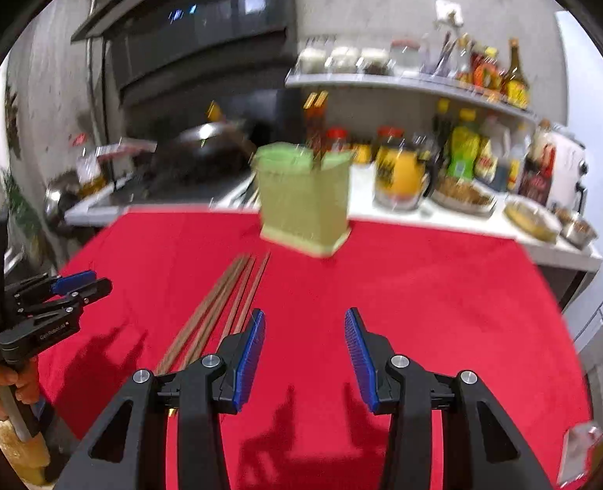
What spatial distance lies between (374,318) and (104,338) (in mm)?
355

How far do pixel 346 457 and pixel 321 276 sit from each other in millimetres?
223

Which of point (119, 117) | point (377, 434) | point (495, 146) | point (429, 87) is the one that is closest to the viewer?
point (377, 434)

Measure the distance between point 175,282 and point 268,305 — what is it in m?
0.153

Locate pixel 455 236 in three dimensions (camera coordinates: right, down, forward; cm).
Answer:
(27.9, -1.9, 37.2)

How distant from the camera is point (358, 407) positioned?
6.66 inches

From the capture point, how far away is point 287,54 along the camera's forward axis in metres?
0.597

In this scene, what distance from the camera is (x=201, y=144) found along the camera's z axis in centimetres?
54.9

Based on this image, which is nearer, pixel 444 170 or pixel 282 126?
pixel 444 170

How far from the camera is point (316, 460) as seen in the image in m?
0.132

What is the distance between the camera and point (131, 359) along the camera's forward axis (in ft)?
0.675

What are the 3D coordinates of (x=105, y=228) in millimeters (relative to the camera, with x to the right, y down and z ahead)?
(-533, -52, 492)

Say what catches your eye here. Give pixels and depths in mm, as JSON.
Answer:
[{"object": "pale green utensil holder", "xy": [305, 200], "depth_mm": 320}, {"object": "white counter", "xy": [476, 224], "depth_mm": 412}, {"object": "red cloth", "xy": [418, 294], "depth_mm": 272}]

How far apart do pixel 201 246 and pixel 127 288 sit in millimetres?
150

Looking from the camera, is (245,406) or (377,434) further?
(245,406)

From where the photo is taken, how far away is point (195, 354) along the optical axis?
216 millimetres

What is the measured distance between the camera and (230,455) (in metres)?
0.134

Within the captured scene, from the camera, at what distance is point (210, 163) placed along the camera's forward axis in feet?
2.135
